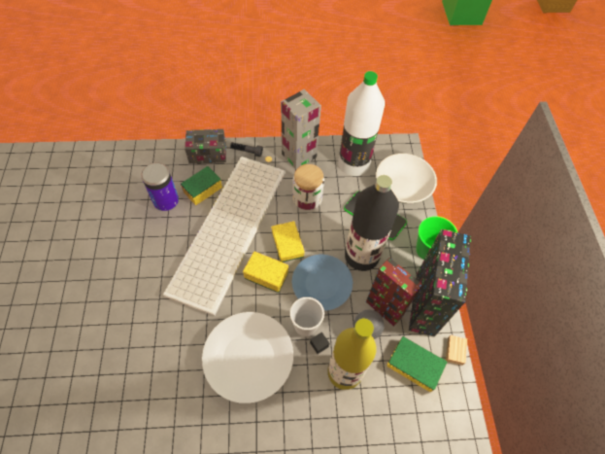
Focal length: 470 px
(1) Estimate the true distance between the bowl located at 409,177 and the sponge located at 287,241.
(A) 0.14 m
(B) 0.39 m
(C) 0.66 m
(D) 0.23 m
Solution: (B) 0.39 m
(2) Give me the direct distance from the spot at 434,108 to the box located at 441,283.
(A) 1.71 m
(B) 0.88 m
(C) 3.32 m
Solution: (A) 1.71 m
(3) Find the distance between the box located at 441,283 and the camera.
(A) 1.60 m
(B) 0.29 m
(C) 0.90 m
(D) 0.51 m
Solution: (C) 0.90 m
(4) Give the depth of the spot at 434,108 relative to the camera.
(A) 1.01 m
(B) 3.71 m
(C) 1.56 m
(D) 2.40 m
Solution: (D) 2.40 m
